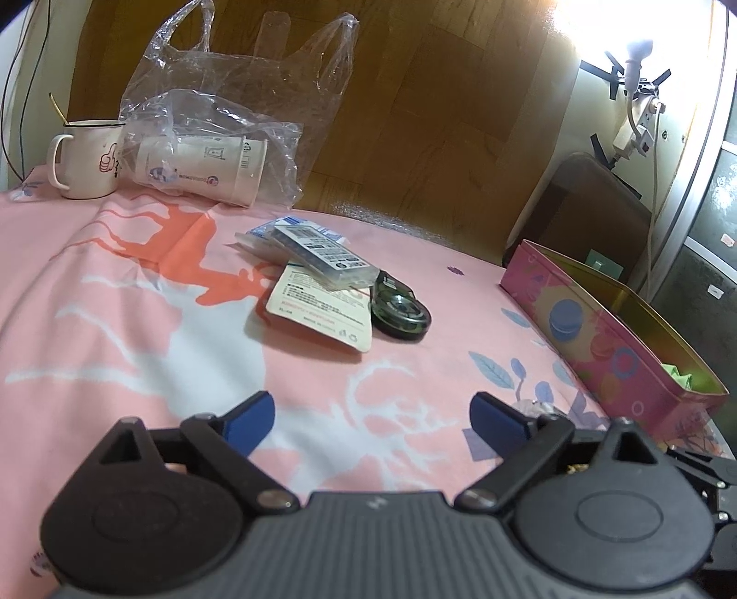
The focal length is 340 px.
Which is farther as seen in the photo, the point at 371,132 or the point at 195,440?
the point at 371,132

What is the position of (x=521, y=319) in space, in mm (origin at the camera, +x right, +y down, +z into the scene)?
(163, 3, 362)

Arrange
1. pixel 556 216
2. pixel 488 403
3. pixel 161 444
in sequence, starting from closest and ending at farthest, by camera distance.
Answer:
pixel 161 444 → pixel 488 403 → pixel 556 216

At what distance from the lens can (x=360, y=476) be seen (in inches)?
5.46

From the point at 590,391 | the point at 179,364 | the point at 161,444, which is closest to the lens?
the point at 161,444

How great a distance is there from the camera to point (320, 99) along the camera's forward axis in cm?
37.1

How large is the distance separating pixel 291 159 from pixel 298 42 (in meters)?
0.17

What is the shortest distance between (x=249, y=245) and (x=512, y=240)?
451 mm

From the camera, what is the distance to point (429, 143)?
434mm

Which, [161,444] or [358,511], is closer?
[358,511]

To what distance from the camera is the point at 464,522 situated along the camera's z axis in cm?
5.0

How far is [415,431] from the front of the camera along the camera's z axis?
17.4 cm

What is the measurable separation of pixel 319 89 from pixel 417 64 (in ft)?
0.44

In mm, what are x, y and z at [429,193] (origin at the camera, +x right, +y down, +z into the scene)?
(78, -181, 482)

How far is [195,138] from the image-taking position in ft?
0.98

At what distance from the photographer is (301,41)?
1.032 feet

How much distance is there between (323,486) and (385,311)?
5.56 inches

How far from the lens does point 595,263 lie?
52.6 cm

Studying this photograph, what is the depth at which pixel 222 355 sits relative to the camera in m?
0.17

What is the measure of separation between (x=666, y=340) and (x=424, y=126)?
0.52 metres

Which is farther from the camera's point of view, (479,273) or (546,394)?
(479,273)

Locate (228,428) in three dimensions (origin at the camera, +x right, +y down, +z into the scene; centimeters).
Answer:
(-4.9, 3.7, 10.2)

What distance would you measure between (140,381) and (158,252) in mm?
134
